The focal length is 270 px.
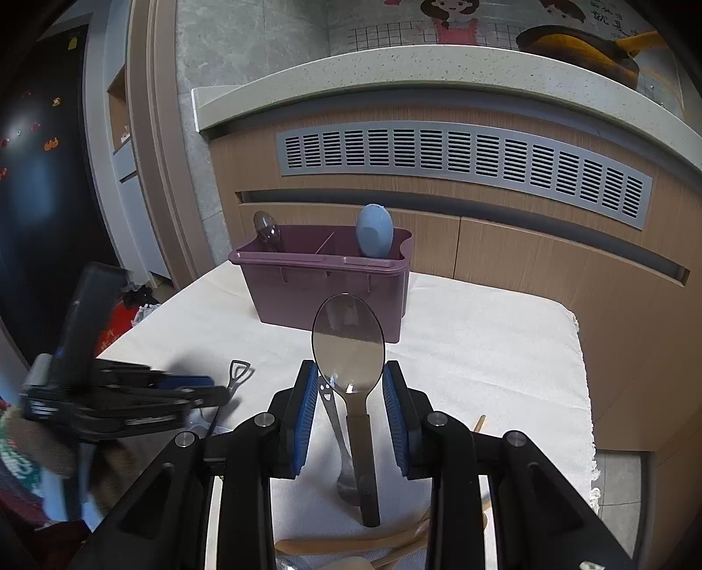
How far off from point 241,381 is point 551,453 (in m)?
0.310

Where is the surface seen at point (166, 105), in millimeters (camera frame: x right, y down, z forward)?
(-347, -366, 322)

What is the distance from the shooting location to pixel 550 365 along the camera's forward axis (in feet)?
0.764

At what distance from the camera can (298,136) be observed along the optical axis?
37.5cm

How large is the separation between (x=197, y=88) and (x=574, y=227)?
2.328 feet

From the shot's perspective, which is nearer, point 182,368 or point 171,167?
point 182,368

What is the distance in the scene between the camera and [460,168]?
0.301 meters

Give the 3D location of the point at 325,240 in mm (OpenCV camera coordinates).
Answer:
(-29, -69, 319)

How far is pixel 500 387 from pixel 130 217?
6.275 feet

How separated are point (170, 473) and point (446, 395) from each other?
0.230m

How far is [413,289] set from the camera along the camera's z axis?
37.5 cm

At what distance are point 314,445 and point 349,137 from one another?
385 millimetres

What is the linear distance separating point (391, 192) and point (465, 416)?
1.027ft

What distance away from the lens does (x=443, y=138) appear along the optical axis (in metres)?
0.288

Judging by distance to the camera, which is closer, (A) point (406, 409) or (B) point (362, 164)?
(A) point (406, 409)

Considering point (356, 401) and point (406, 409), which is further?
point (356, 401)

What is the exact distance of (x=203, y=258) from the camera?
0.530 meters

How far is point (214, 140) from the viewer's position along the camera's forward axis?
0.450 meters

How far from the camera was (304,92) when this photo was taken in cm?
30.3

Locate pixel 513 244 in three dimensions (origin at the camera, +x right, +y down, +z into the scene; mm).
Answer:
(228, -75, 320)

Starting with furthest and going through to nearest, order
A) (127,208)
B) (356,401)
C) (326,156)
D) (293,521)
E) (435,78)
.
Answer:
(127,208) → (326,156) → (435,78) → (293,521) → (356,401)

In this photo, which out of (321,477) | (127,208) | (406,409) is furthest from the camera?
(127,208)

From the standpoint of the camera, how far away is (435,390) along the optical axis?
0.235 m
